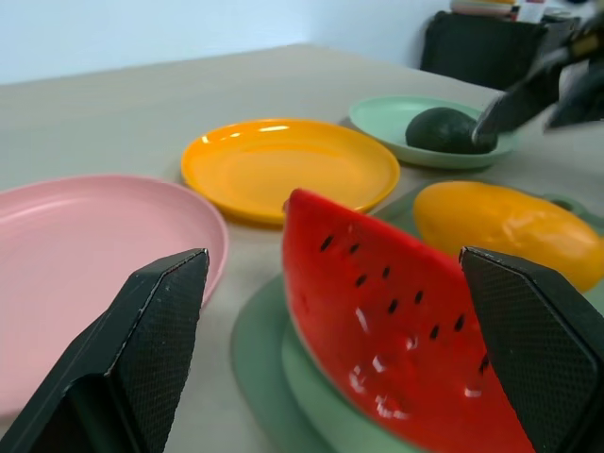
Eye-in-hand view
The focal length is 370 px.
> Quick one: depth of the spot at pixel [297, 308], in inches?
approx. 6.6 in
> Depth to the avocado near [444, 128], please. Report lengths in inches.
approx. 14.3 in
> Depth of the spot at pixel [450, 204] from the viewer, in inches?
approx. 8.9 in
